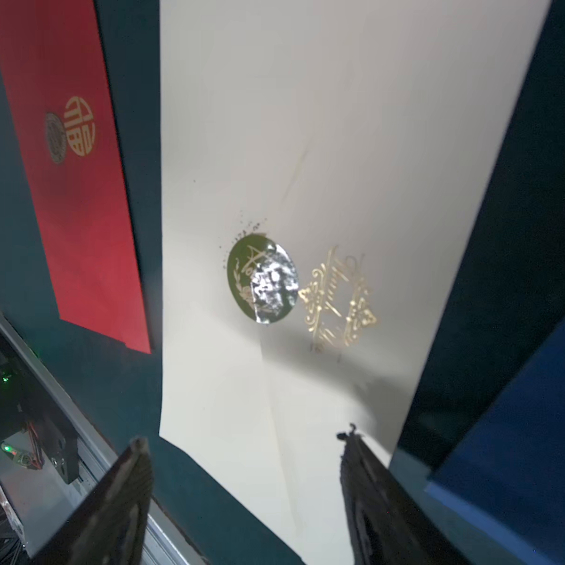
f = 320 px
forward gap from the gripper tips along the gripper's pointing direction to the red envelope at [44, 32]:
126 millimeters
lateral correction for the red envelope at [44, 32]:
Left 98 millimeters
Image vertical correction to aim the gripper at the red envelope at [44, 32]:
Up
